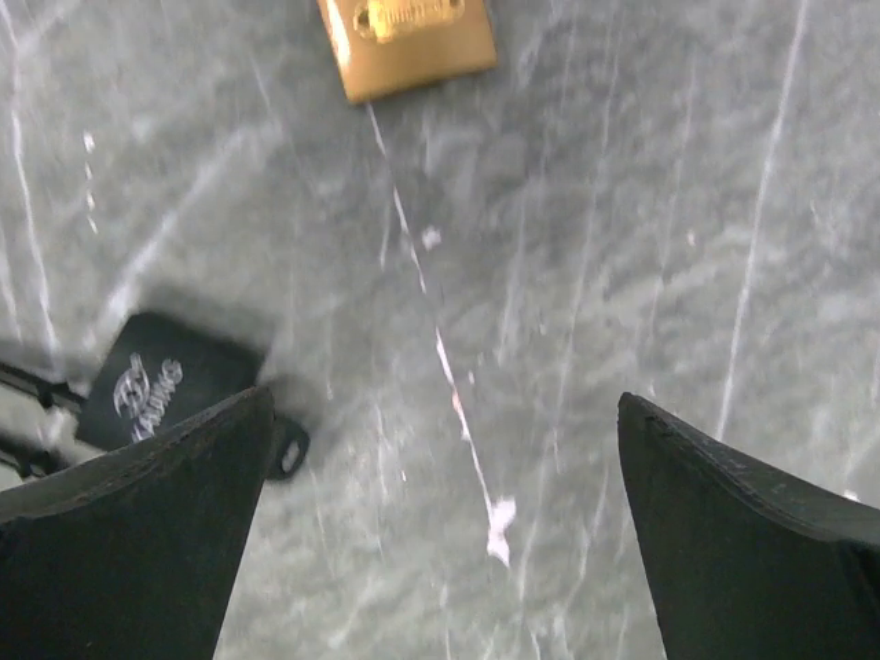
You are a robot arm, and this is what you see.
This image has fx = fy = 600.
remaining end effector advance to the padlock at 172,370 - 0.040 metres.
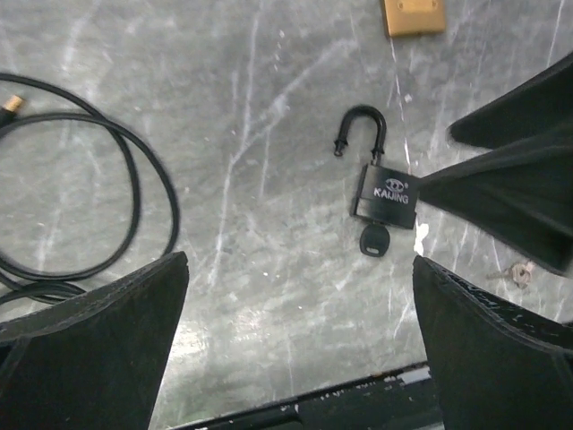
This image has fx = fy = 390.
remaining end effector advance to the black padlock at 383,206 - 0.139 metres.
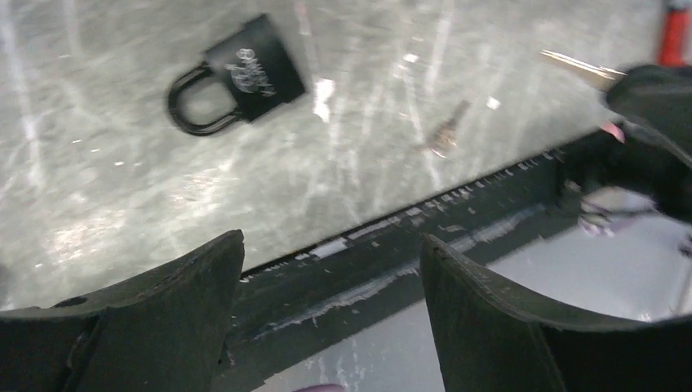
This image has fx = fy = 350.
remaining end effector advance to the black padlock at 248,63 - 0.124 metres.
